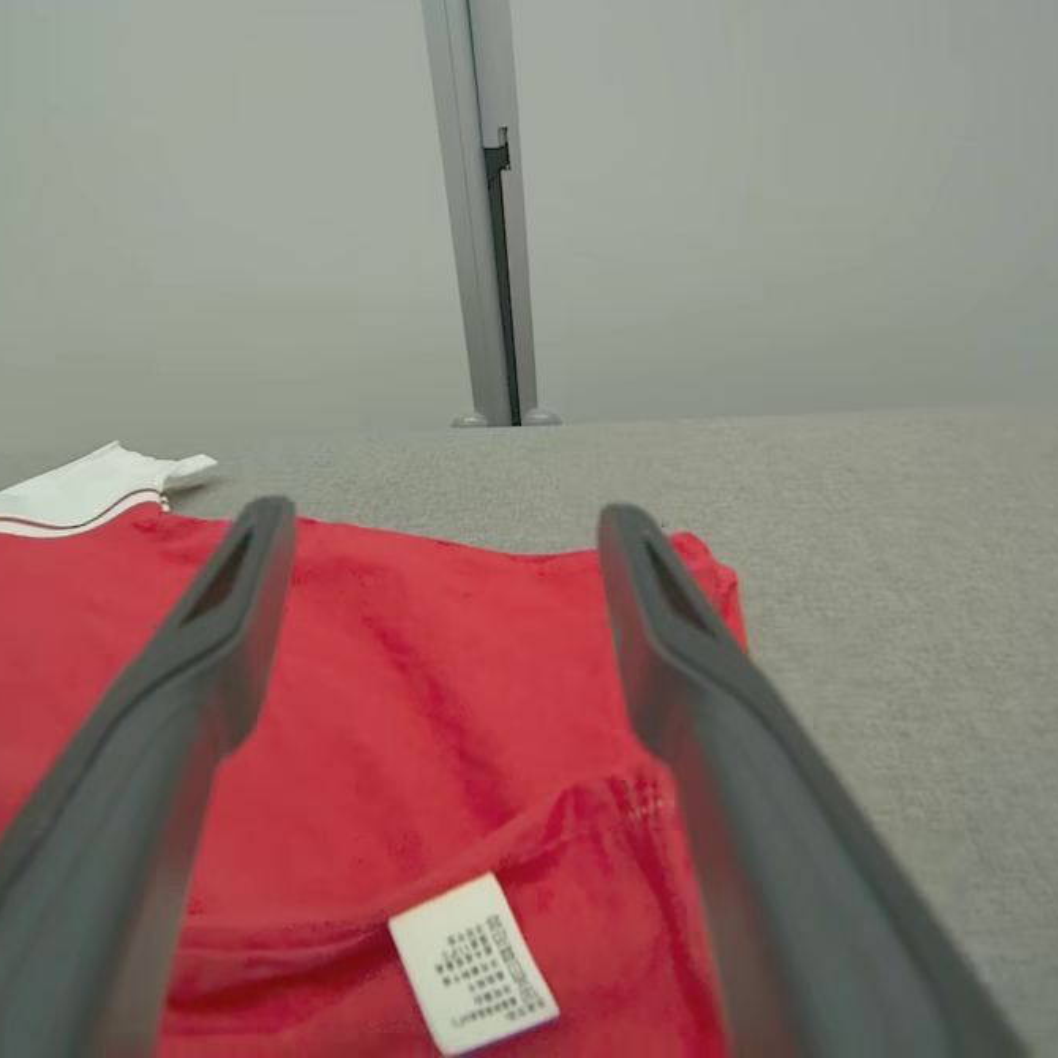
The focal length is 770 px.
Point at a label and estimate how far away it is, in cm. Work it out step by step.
Position in the image: (477, 981)
Opposite edges: (415, 995), (525, 944)
Span in the image = √((525 - 415)² + (995 - 944)²) = 121 px
Physical span ≈ 2.5 cm
Distance from the camera = focal length · physical span / span in the image = 770 · 2.5 / 121 = 15.9 cm
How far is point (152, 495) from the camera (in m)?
0.38
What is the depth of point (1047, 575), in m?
0.28
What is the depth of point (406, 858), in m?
0.20
